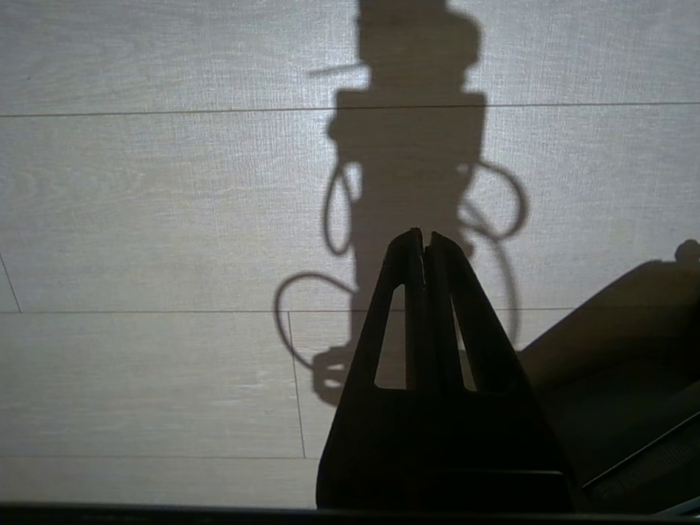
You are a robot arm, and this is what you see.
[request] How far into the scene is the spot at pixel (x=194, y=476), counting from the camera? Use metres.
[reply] 0.595 m
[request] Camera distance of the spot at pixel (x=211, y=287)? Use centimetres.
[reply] 49.1 cm
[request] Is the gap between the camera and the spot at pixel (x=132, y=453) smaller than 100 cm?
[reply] Yes
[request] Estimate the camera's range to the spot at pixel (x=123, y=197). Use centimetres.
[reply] 46.4 cm
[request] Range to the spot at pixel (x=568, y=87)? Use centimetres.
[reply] 39.2 cm
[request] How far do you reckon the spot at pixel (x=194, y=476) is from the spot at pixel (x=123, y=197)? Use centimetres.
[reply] 35.3 cm
